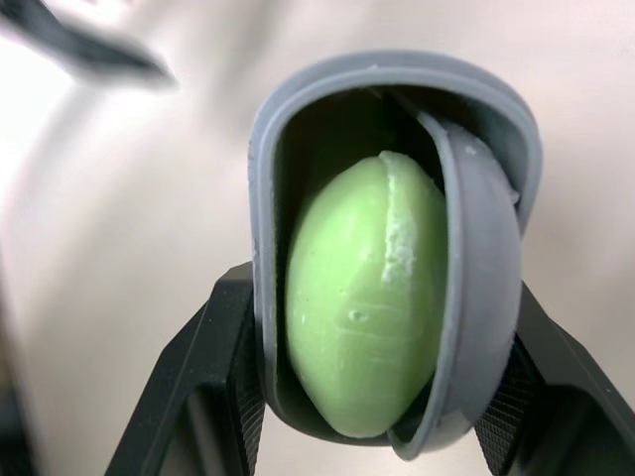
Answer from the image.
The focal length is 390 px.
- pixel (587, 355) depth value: 0.061 metres
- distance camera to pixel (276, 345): 0.064 metres
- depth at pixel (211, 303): 0.066 metres
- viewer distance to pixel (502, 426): 0.064 metres
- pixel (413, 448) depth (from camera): 0.060 metres
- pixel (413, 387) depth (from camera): 0.059 metres
